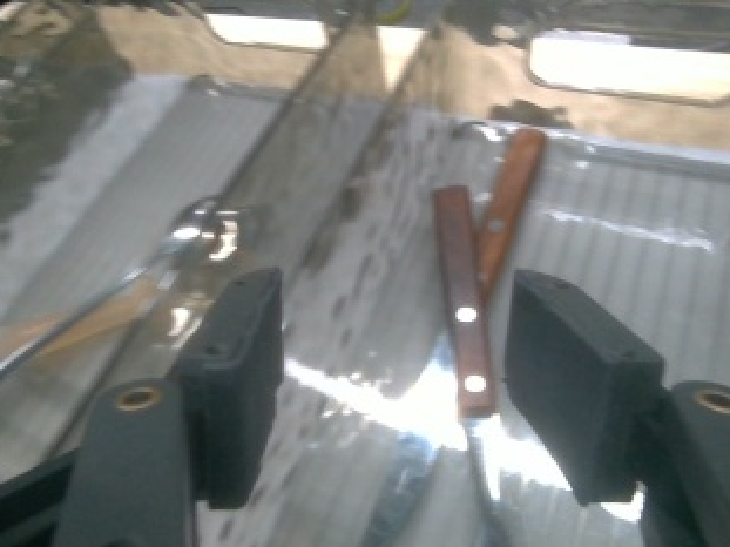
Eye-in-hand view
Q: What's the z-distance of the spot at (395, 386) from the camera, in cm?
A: 20.9 centimetres.
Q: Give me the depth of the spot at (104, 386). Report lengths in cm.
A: 14.6 centimetres.
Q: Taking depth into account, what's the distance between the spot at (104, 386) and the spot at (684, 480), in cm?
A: 14.2 centimetres.
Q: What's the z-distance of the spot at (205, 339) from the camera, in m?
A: 0.076 metres.
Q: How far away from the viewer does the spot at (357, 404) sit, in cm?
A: 20.7 centimetres.
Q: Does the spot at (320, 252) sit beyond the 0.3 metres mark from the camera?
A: No.
